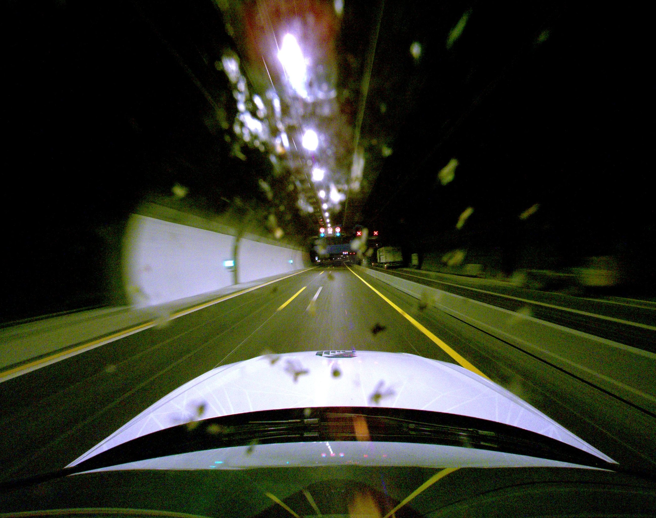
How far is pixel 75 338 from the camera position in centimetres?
484

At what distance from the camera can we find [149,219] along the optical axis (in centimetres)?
817

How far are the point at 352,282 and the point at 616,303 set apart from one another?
11.1 m

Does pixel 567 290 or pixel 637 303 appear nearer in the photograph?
pixel 637 303

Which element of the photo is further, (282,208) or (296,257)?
(296,257)

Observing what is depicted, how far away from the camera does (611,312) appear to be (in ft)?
20.8

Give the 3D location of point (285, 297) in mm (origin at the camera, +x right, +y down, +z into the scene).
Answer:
(-1908, 1610, 10028)

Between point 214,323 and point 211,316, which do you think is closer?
point 214,323

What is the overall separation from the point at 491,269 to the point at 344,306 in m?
13.3

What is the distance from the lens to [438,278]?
1767cm

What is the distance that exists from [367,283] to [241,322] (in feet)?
33.2

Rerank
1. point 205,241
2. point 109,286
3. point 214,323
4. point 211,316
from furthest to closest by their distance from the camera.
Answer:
point 205,241
point 109,286
point 211,316
point 214,323

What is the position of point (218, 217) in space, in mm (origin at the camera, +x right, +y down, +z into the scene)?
(-5784, -1997, 12405)

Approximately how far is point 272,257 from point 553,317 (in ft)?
71.7

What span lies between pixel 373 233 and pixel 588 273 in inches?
1251

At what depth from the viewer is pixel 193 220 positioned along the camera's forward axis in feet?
34.8

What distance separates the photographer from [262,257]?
21378mm

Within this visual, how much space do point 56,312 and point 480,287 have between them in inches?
609

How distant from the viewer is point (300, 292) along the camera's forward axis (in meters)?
11.4

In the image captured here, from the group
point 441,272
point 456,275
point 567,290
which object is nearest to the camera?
point 567,290

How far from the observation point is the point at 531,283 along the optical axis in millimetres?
10654

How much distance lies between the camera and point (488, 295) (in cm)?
961

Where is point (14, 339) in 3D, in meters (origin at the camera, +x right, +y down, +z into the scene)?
(-6.16, 1.55, 4.75)
